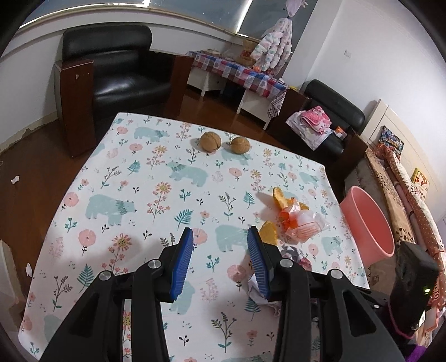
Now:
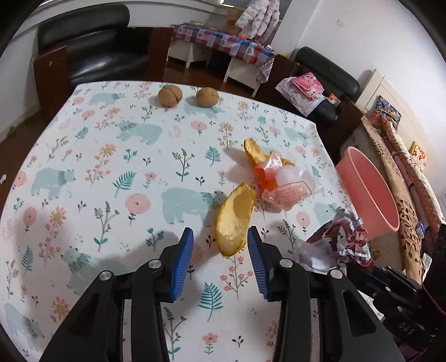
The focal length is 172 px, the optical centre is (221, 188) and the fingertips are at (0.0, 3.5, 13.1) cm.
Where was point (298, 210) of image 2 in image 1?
[310, 242]
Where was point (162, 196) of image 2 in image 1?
[215, 231]
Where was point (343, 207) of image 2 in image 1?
[345, 239]
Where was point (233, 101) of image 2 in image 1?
[259, 148]
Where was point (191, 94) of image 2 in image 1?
[225, 140]
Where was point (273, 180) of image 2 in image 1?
[294, 221]
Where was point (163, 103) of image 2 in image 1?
[204, 148]
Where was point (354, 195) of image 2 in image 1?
[354, 228]
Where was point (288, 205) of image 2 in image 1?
[304, 238]
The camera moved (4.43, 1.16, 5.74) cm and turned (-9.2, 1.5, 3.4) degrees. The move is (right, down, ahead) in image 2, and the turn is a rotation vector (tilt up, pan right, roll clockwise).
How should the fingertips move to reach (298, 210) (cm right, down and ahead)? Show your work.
Match in image 1: (310, 242)
Lens distortion: too large to triangulate
Estimated depth ≈ 19.6 cm
Right of the camera ≈ 9.5 cm
Down from the camera ≈ 2.6 cm
From the fingertips = (right, down, depth) - fingertips = (9.5, 2.6, 19.6) - (0.0, 3.5, 13.1) = (9.5, -0.9, 6.5) cm
Would closing now pinch that exact spot? no
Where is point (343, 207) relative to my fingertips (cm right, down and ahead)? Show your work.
Match in image 1: (345, 239)
Lens distortion: too large to triangulate
Estimated depth ≈ 22.7 cm
Right of the camera ≈ 19.8 cm
Down from the camera ≈ 2.9 cm
From the fingertips = (right, down, depth) - fingertips = (19.8, 2.9, 22.7) - (0.0, 3.5, 13.1) = (19.8, -0.6, 9.6) cm
Would closing now pinch that exact spot? no
